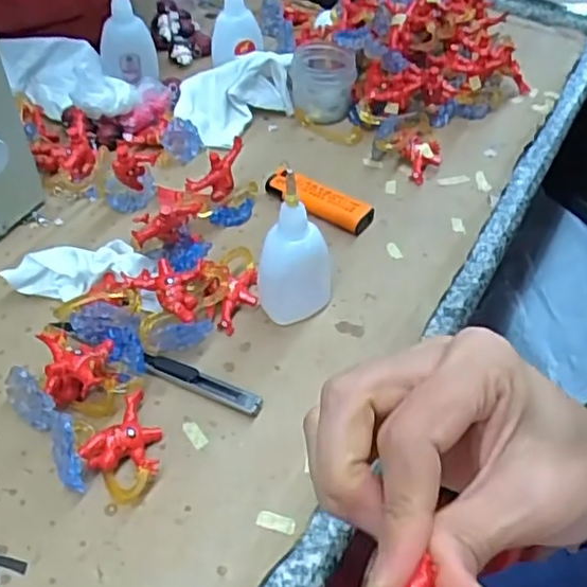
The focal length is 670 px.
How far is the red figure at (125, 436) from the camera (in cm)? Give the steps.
Endpoints: (139, 388), (139, 469)
Physical size ≈ 4.2 cm
Apparent size = 469 - 388 = 81 px
Distance = focal length * physical size / apparent size = 670 * 4.2 / 81 = 34.7 cm
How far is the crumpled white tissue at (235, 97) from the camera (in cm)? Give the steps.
Endpoints: (174, 110), (291, 63)
Physical size ≈ 10.3 cm
Apparent size = sqrt((291 - 174)^2 + (110 - 63)^2) = 126 px
Distance = focal length * physical size / apparent size = 670 * 10.3 / 126 = 54.8 cm
